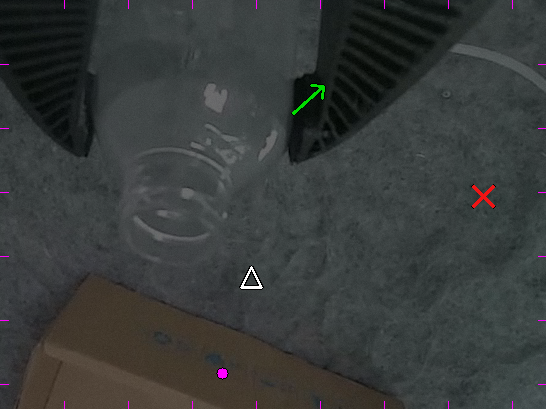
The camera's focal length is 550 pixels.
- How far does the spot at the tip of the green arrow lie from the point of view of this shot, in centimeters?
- 11.3 centimeters
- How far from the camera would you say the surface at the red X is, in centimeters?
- 22.1 centimeters
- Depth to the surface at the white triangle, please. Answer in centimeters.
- 23.2 centimeters
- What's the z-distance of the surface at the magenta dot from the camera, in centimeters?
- 21.0 centimeters
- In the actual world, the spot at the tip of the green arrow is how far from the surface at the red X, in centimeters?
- 13.1 centimeters
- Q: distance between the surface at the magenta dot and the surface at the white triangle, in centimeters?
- 4.3 centimeters
